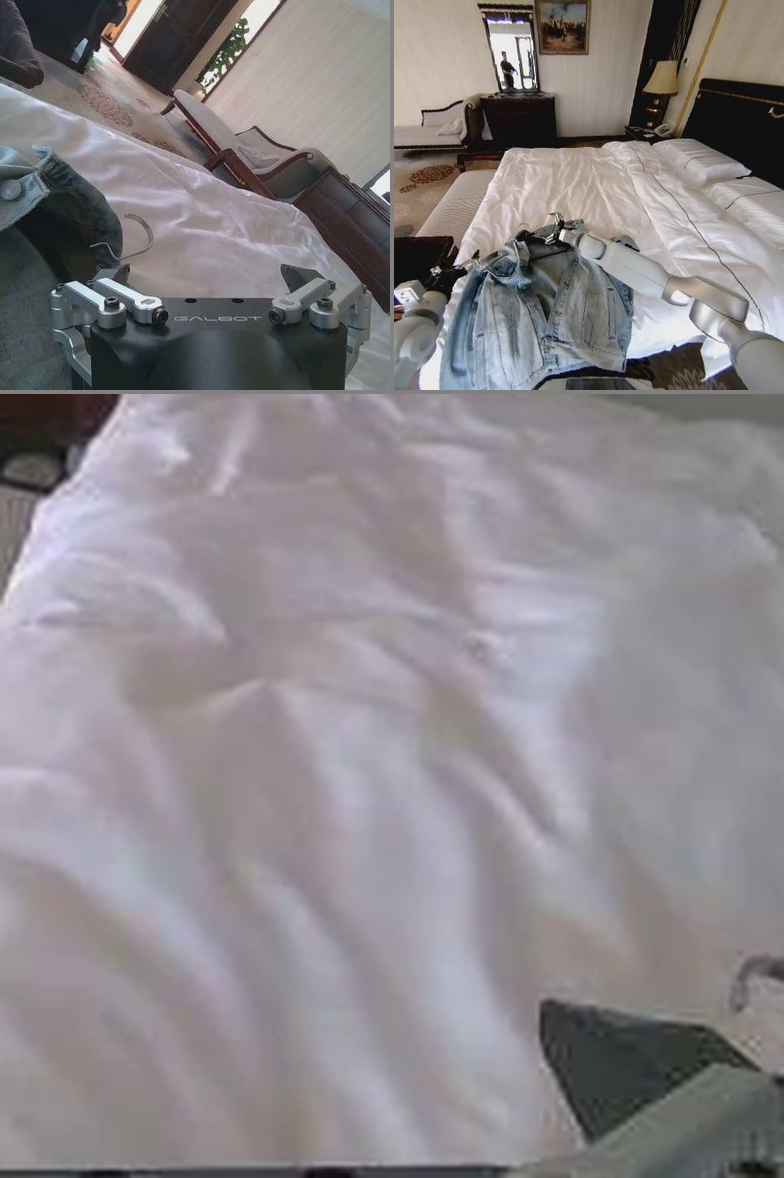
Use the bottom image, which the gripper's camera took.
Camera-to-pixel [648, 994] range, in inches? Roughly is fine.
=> 23 inches
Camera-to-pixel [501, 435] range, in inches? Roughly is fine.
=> 53 inches
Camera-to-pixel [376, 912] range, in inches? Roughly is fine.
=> 23 inches
